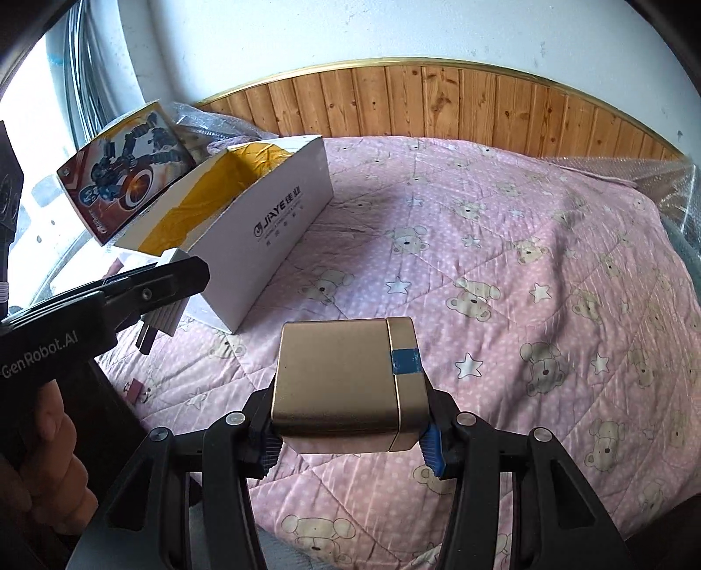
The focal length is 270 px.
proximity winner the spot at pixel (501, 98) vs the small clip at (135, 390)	The small clip at (135, 390)
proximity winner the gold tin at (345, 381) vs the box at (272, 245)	The gold tin
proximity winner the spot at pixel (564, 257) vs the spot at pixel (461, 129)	The spot at pixel (564, 257)
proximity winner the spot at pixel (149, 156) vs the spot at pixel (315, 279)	The spot at pixel (315, 279)
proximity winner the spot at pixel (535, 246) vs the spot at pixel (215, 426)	The spot at pixel (215, 426)
